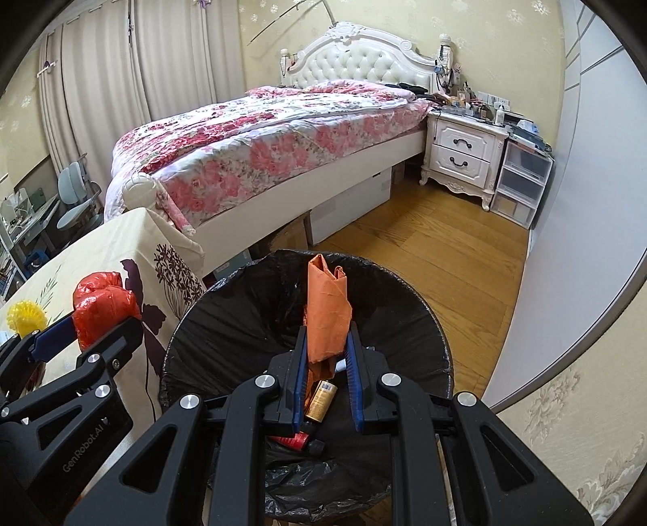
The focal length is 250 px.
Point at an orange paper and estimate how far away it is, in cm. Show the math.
Pixel: (328, 311)
Endpoints: (304, 317), (350, 320)
Size in pixels = sqrt((350 - 304)^2 + (320 - 317)^2) = 46 px
True size ≈ 2.1 cm
Distance from the camera = focal length * true size / size in pixels = 250 * 2.1 / 46 = 11.4 cm
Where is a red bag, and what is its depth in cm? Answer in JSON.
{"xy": [120, 304], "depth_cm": 9.7}
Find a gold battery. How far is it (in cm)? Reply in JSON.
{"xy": [326, 389], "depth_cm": 25.3}
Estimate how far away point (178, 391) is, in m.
0.185
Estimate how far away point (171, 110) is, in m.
1.912
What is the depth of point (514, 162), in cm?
108.6
